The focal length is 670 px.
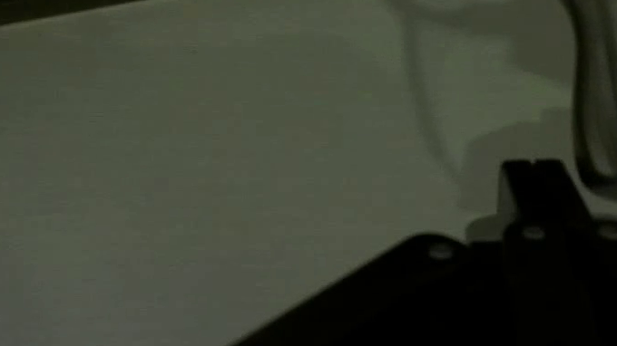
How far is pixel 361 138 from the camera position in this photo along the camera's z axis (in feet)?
1.049

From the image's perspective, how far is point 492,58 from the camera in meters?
0.299

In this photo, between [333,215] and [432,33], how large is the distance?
0.099m

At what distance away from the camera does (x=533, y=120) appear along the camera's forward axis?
292mm

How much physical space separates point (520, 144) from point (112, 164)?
0.681 ft

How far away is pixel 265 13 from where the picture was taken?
339 millimetres

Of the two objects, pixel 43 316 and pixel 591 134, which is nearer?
pixel 591 134

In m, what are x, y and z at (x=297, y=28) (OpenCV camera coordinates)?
(-0.005, -0.072, 0.333)

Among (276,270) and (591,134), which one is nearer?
(591,134)

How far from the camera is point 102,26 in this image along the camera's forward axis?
0.370 m

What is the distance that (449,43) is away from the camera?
1.005 feet

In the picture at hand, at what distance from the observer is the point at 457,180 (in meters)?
0.302

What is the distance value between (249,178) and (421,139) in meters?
0.088

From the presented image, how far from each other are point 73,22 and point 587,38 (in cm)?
29.1

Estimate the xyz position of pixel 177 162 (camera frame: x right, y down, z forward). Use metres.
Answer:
(-0.065, -0.006, 0.352)

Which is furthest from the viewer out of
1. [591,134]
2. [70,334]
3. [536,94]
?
[70,334]

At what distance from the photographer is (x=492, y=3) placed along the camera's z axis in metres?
0.299

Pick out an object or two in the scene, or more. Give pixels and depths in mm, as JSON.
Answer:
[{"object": "pale wall", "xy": [151, 196], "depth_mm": 355}]
